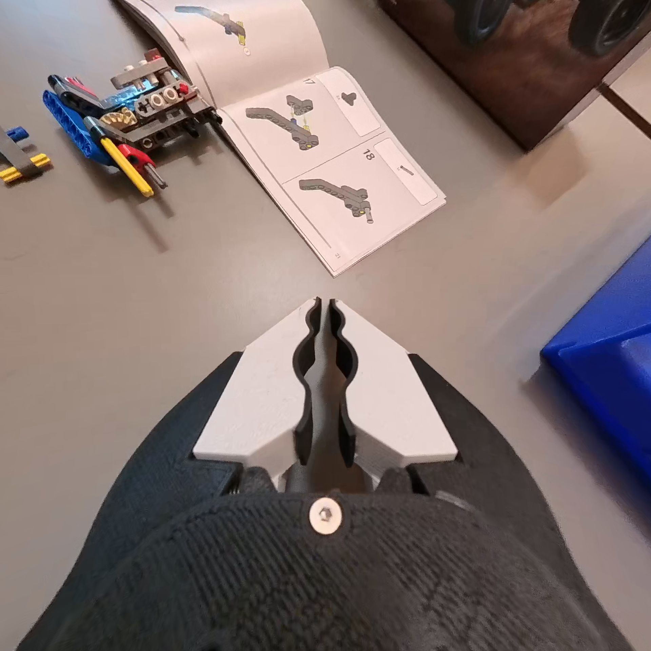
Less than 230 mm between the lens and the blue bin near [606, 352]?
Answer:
yes
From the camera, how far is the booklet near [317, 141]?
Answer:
182 mm
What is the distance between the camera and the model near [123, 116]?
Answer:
145 mm
